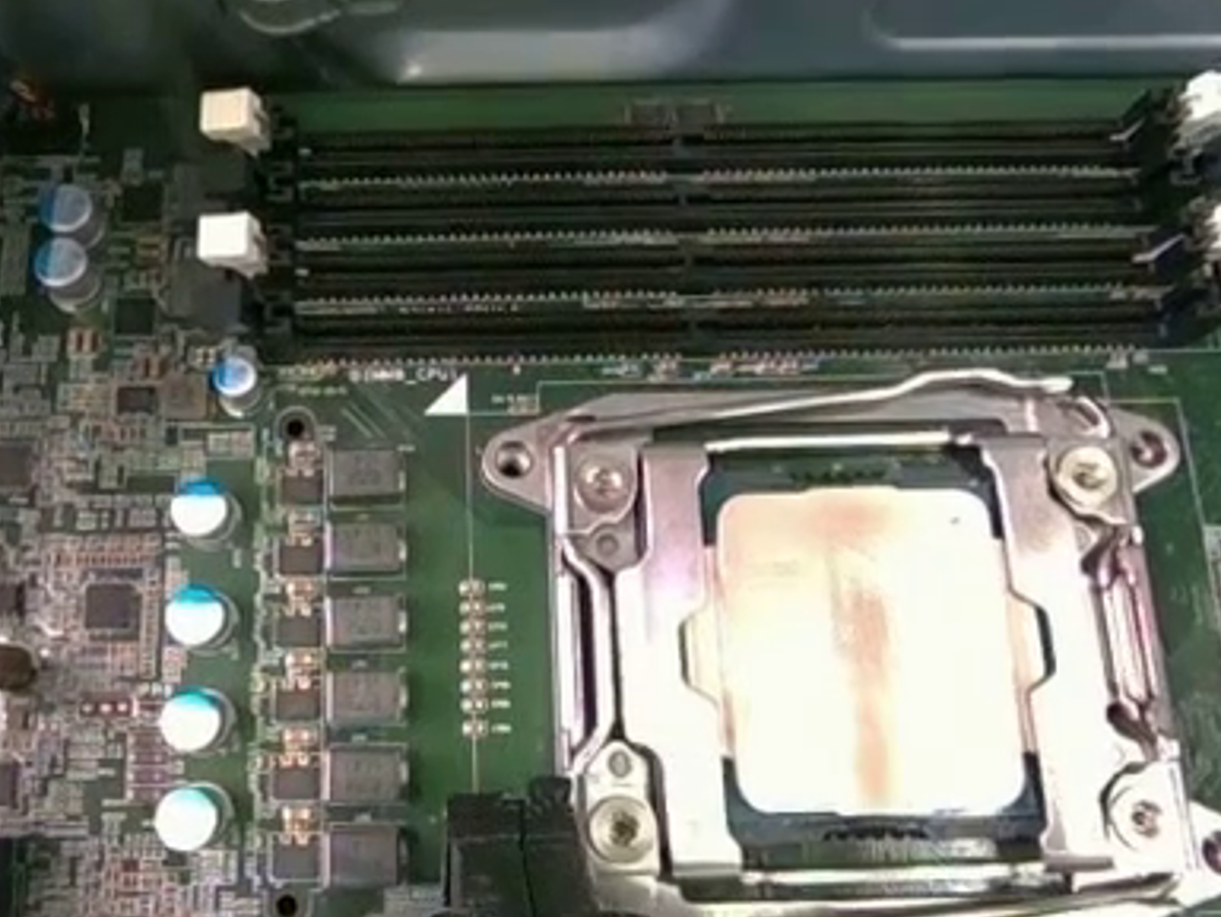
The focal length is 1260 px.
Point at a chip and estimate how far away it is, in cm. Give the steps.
Position in the image: (359, 620)
Edges: (325, 623), (404, 623)
Apparent span = 404 - 325 = 79 px
Real span ≈ 1.1 cm
Depth = focal length · real span / apparent span = 1260 · 1.1 / 79 = 17.5 cm
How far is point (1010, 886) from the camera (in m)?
0.16
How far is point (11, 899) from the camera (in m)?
0.17
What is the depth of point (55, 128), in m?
0.20
